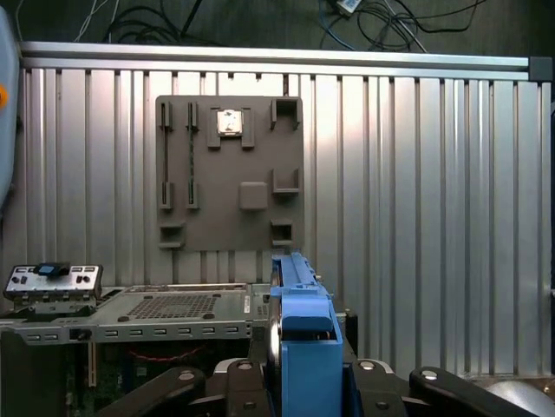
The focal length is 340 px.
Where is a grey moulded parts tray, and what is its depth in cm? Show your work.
Pixel: (230, 151)
Opposite edges: (229, 97), (230, 250)
Span in pixels = sqrt((230 - 229)^2 + (250 - 97)^2) = 153 px
Actual span ≈ 21.5 cm
Distance = focal length * actual span / span in pixels = 340 * 21.5 / 153 = 47.8 cm
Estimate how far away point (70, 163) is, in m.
0.476
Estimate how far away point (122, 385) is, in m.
0.461
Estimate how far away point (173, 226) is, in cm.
44.4
